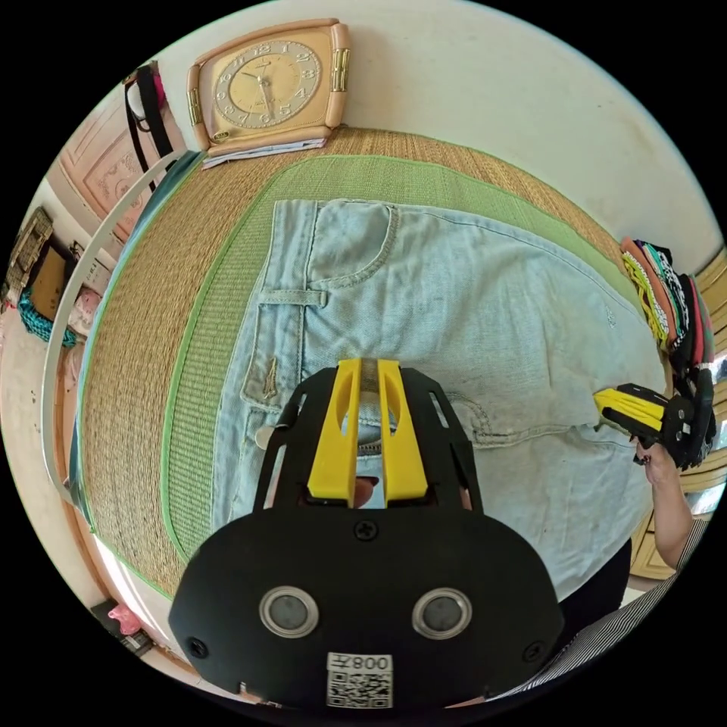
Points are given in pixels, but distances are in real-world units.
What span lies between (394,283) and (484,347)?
0.379ft

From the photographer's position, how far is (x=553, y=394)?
0.194 metres

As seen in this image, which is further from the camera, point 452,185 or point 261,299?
point 452,185

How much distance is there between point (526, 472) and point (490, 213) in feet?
1.316

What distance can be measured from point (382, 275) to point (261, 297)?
0.417ft

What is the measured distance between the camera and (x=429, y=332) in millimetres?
202

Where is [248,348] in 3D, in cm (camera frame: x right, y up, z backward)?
(-12.1, 2.2, -20.0)

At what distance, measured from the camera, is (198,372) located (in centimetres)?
19.6

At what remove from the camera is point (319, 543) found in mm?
44

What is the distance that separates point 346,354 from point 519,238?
33.4 cm

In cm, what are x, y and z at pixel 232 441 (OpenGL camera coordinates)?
(-13.3, -7.1, -18.0)

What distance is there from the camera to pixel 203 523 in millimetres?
156

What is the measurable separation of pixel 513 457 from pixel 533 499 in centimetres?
6.5

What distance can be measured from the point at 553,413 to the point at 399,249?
0.261 m

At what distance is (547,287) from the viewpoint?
23.4 cm

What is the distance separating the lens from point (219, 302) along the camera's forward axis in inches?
8.50

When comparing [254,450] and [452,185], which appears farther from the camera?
[452,185]

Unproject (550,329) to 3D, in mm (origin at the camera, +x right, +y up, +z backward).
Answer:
(248, 54, -219)

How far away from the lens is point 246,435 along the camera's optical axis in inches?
6.92

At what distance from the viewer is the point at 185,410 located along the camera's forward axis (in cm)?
18.5
